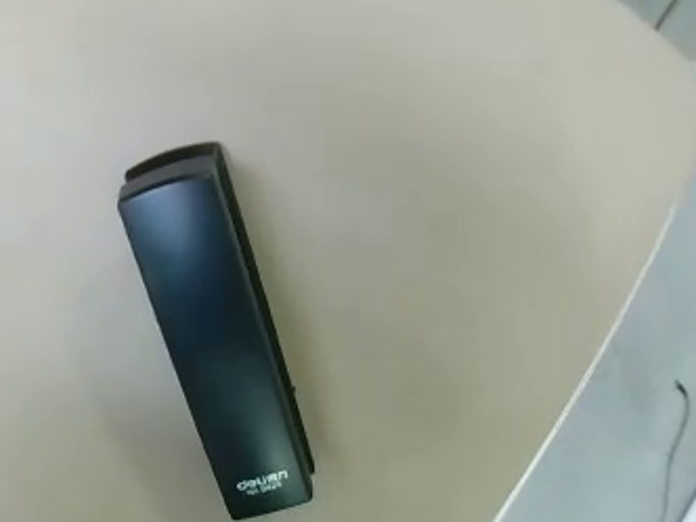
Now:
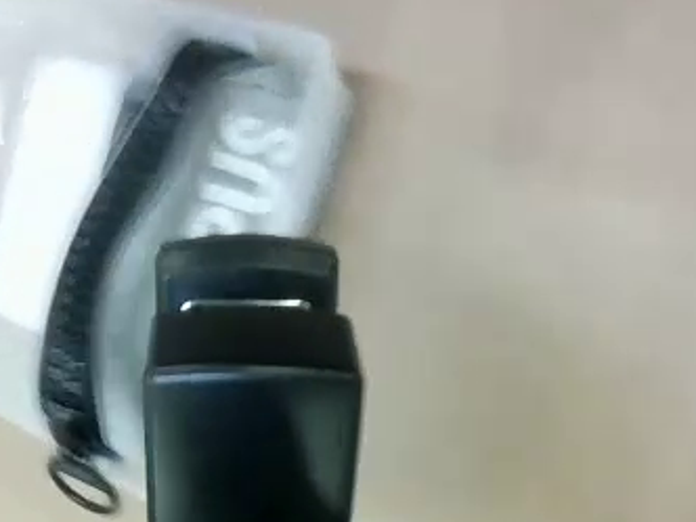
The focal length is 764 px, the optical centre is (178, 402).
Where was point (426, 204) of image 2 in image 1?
out of view
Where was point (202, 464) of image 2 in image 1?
moved
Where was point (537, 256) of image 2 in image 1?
out of view
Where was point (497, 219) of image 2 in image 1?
out of view
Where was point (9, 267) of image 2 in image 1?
out of view
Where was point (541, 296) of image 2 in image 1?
out of view
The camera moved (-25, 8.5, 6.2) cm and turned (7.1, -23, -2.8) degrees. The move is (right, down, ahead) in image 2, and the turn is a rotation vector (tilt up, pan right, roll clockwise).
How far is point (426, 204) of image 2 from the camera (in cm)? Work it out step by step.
Same point in image 1: out of view, so can't triangulate
Estimated depth ≈ 32.7 cm
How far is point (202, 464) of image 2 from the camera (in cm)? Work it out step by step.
Same point in image 1: it moved, so can't triangulate
Estimated depth ≈ 9.9 cm
